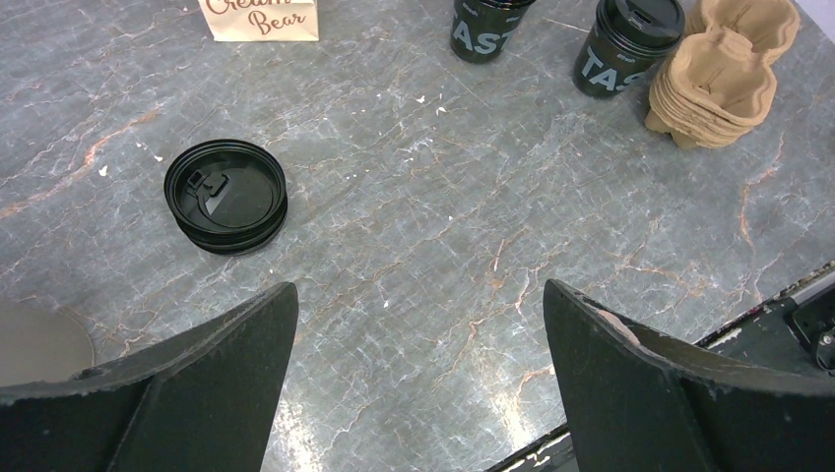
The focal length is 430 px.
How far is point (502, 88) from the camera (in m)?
0.487
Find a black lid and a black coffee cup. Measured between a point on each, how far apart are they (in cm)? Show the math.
Black lid: pixel (224, 177), depth ≈ 36.1 cm
Black coffee cup: pixel (636, 33), depth ≈ 40.0 cm
Difference across the image ≈ 39.7 cm
Depth difference = 40.0 - 36.1 = 3.9 cm
Total distance = sqrt(difference across the image^2 + depth difference^2) = sqrt(39.7^2 + 3.9^2) = 39.9 cm
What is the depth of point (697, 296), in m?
0.431
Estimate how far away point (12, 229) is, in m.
0.362
